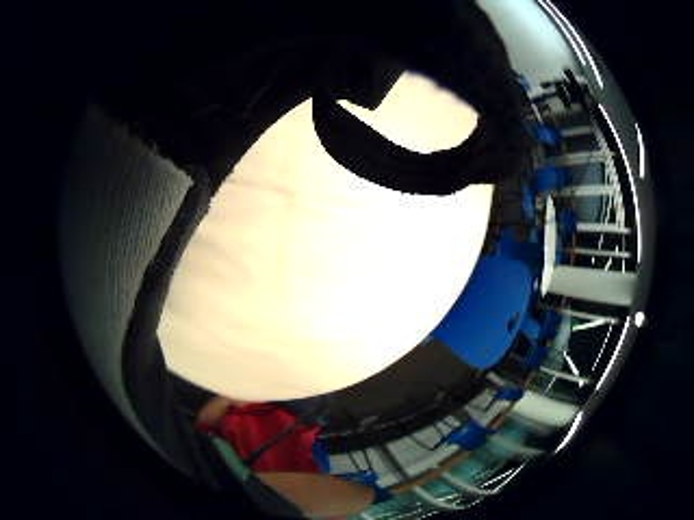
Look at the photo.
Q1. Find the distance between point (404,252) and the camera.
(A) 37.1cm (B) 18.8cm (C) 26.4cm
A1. (C) 26.4cm

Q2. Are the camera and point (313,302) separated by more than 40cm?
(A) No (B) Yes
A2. (A) No

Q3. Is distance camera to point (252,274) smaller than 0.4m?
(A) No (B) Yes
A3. (B) Yes

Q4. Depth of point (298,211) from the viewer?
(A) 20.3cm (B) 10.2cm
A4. (A) 20.3cm

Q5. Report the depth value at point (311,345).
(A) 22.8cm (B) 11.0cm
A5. (A) 22.8cm

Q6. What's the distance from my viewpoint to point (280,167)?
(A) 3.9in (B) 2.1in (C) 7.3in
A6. (C) 7.3in

